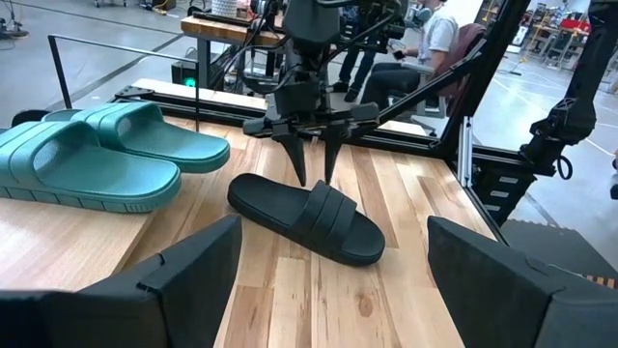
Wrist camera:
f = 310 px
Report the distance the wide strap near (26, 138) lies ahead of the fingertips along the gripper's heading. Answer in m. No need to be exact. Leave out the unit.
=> 0.25
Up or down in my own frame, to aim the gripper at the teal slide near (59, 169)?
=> down
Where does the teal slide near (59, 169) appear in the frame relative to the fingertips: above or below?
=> above
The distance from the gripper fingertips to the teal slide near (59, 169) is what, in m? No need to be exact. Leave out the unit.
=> 0.39
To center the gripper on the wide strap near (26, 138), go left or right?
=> left
